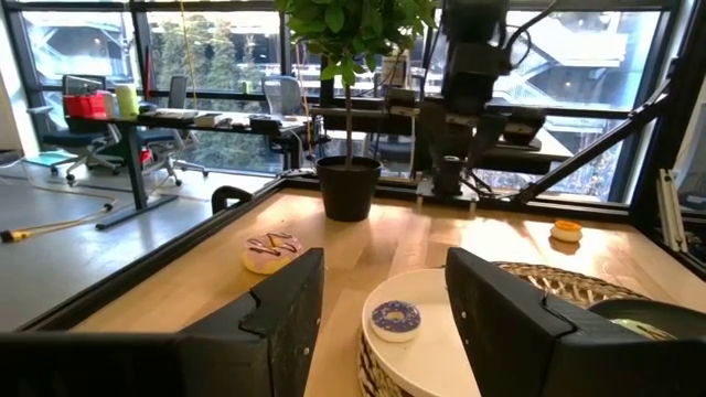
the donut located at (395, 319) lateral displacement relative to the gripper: Right by 2.5 centimeters.
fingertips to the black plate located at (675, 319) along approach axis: 19.2 centimeters.
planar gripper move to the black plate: Right by 30.2 centimeters, down by 17.1 centimeters.
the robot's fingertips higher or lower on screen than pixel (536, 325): Higher.
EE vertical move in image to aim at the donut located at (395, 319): Down.
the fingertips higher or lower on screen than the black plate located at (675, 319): Higher.
